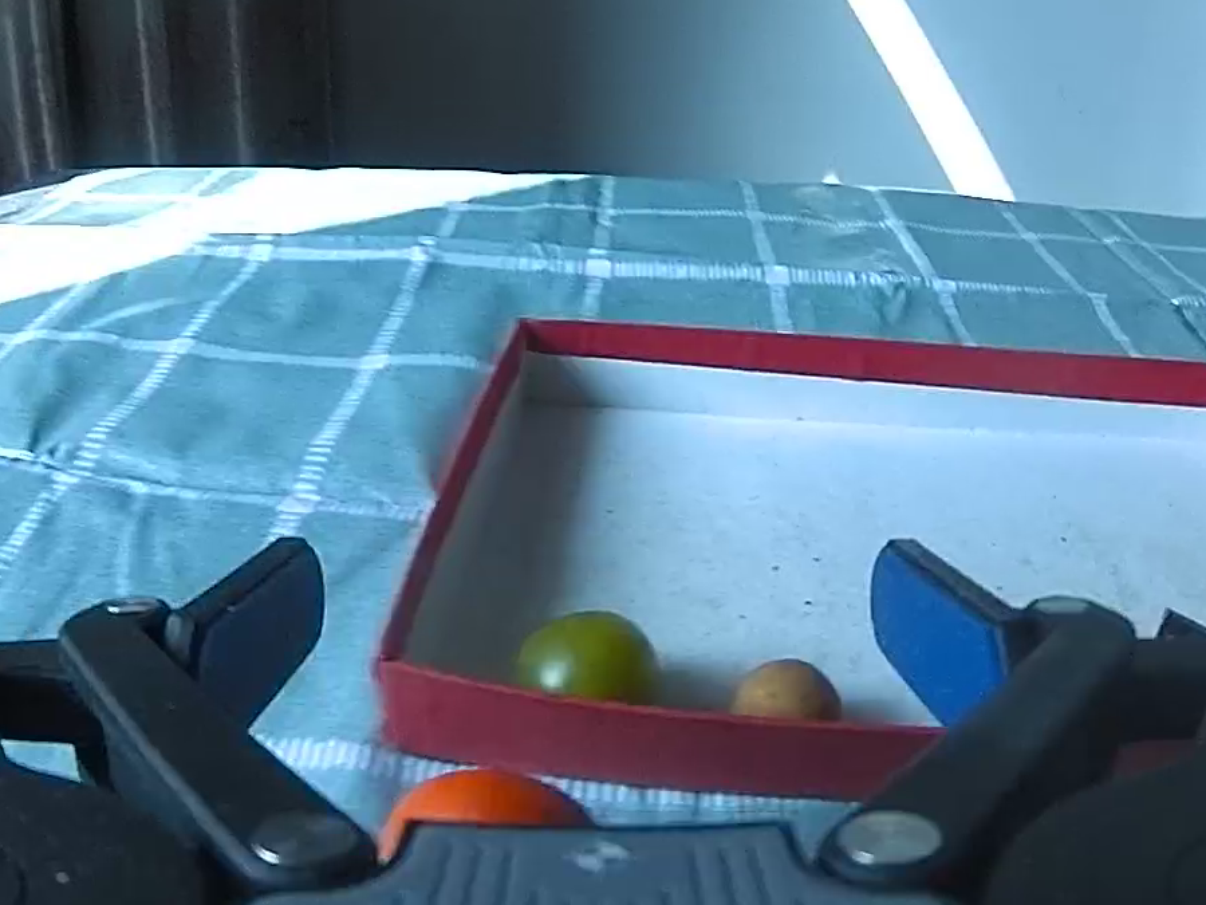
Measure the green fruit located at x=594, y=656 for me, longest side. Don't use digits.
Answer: Three centimetres
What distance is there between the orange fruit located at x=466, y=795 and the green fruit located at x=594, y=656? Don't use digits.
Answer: Six centimetres
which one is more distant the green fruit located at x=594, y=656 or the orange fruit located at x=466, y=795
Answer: The green fruit
